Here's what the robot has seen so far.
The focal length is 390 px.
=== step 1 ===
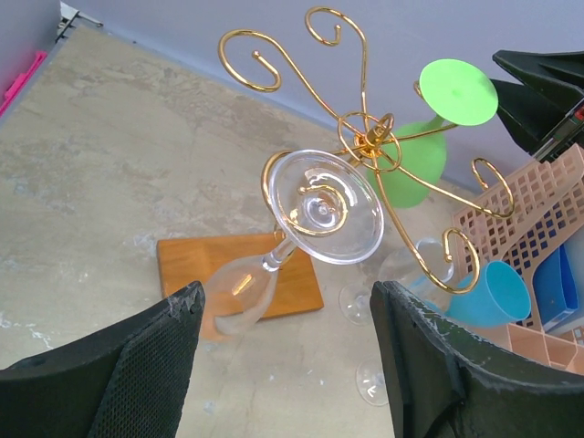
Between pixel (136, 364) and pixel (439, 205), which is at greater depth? pixel (439, 205)
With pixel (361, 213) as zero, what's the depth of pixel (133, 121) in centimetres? 38.5 centimetres
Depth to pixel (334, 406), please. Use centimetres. 51.2 centimetres
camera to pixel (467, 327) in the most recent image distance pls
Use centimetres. 55.4 centimetres
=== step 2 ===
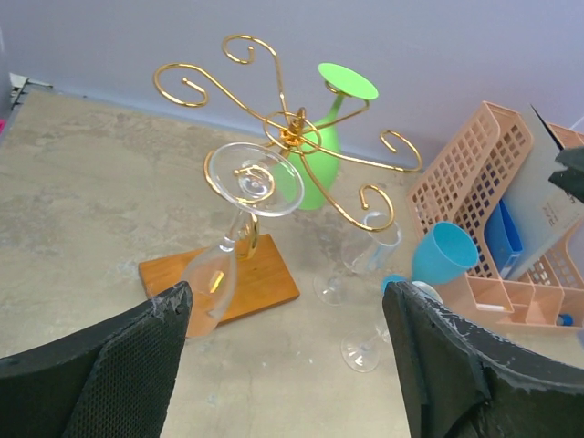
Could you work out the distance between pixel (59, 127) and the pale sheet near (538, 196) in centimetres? 82.4 centimetres
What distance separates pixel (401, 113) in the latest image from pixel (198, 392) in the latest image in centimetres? 67.8 centimetres
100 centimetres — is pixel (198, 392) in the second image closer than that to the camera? yes
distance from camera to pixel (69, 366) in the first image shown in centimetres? 7.3 centimetres
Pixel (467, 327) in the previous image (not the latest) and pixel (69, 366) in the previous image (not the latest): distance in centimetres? 58.0 centimetres
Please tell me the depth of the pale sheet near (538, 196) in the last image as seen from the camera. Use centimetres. 64.0 centimetres
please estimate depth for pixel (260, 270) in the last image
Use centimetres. 62.0 centimetres
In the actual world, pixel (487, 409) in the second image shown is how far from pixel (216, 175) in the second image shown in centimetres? 22.8 centimetres
